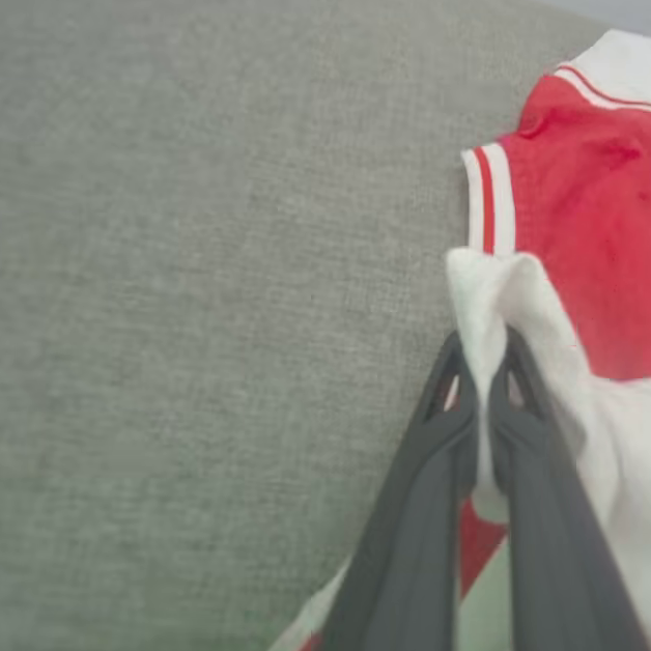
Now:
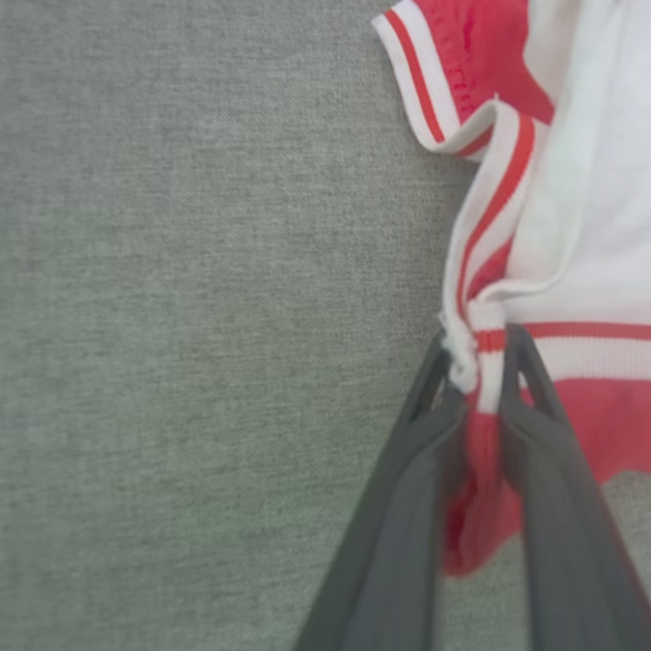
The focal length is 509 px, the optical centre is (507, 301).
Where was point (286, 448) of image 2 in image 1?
[278, 534]
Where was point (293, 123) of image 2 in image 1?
[372, 218]
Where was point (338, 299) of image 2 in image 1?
[376, 380]
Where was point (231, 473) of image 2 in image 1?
[206, 551]
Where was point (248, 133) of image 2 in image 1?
[329, 216]
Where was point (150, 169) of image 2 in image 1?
[229, 226]
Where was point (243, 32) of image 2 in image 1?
[346, 141]
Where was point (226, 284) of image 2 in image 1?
[267, 342]
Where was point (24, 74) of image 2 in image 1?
[144, 128]
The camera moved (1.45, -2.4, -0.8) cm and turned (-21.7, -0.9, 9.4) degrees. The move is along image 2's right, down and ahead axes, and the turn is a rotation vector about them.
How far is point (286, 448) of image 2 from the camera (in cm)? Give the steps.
Same point in image 1: (278, 534)
Lens distortion: small
Without the rotation = (278, 534) rotated by (21.7, 0.9, -9.4) degrees = (332, 356)
Shift in y = 356 - 448 = -92 px
Pixels from centre = 356 - 301 = 55 px
Depth = (focal length × move down - pixels from centre × move ahead) / shift = (509 × (-2.4) - 55 × (-0.8)) / (-92) = (-1221.6 - (-44)) / (-92) = -1177.6 / (-92) = 12.8 cm
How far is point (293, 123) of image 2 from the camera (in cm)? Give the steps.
Same point in image 1: (372, 218)
Lens distortion: small
Without the rotation = (372, 218) rotated by (21.7, 0.9, -9.4) degrees = (332, 25)
Shift in y = 25 - 123 = -98 px
Pixels from centre = 25 - 301 = -276 px
Depth = (focal length × move down - pixels from centre × move ahead) / shift = (509 × (-2.4) - (-276) × (-0.8)) / (-98) = (-1221.6 - 220.8) / (-98) = -1442.4 / (-98) = 14.7 cm
